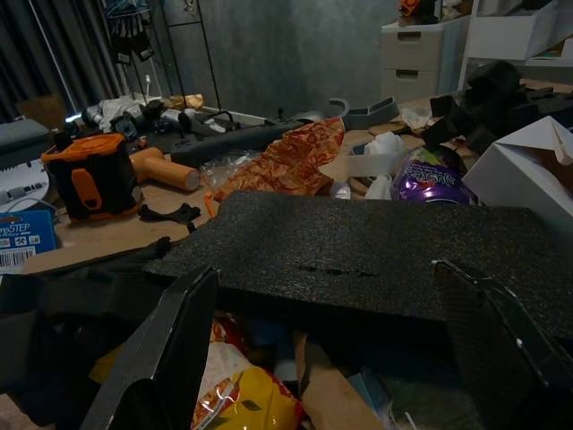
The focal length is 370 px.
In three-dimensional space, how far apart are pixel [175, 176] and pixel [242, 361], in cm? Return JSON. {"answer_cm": 31.4}
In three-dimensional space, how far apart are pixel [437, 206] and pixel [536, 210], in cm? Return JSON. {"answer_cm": 6.7}
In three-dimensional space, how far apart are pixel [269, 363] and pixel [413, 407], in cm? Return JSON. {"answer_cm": 8.2}
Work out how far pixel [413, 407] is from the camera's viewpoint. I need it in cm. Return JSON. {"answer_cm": 19.7}
